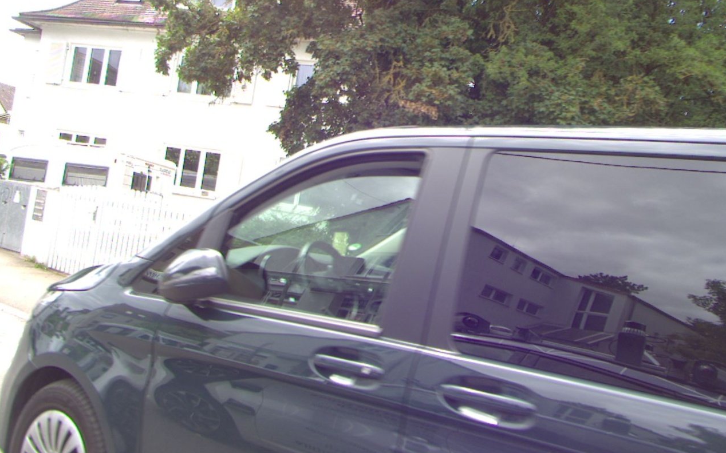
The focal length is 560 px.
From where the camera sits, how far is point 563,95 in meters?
5.62

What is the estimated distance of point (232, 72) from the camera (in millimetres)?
8154

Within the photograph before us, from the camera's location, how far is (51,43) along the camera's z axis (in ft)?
65.3

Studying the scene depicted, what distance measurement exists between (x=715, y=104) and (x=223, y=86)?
250 inches

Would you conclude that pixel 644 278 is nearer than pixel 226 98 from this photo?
Yes

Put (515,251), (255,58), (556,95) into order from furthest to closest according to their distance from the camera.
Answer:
(255,58)
(556,95)
(515,251)

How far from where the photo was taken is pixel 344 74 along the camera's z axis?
5990 millimetres

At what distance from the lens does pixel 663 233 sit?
135cm

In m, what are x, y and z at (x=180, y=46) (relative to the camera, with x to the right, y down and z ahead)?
(-2.30, -2.19, 7.21)

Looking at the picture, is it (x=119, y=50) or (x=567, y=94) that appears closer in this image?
(x=567, y=94)

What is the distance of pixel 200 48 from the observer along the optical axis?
287 inches

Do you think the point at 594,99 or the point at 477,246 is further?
the point at 594,99

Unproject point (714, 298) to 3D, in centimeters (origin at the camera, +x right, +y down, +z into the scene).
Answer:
(83, 16, 130)

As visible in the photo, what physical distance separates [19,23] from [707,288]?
23.6 m

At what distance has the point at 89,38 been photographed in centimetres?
1954

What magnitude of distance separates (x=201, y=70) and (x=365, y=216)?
4772 mm

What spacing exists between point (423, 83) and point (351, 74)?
77 cm

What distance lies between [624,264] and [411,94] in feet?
16.3

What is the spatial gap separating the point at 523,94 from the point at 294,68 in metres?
2.76

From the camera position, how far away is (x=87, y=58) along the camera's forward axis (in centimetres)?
1964

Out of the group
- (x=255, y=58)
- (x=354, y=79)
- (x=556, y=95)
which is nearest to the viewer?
(x=556, y=95)

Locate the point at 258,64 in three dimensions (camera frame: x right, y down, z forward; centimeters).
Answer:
(-126, -189, 687)

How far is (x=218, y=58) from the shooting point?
725 centimetres
